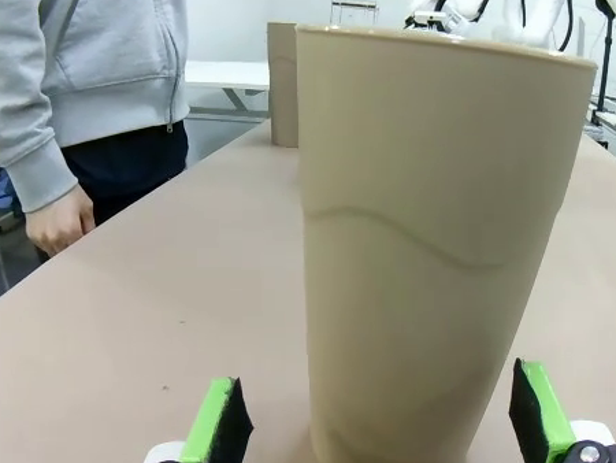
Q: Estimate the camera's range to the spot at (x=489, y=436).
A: about 20.2 cm
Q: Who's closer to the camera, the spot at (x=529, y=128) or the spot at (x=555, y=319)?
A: the spot at (x=529, y=128)
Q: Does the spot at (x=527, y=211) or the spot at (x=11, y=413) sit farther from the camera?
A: the spot at (x=11, y=413)
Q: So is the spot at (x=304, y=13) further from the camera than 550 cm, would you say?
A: no
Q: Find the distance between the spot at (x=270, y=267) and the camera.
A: about 34.0 cm
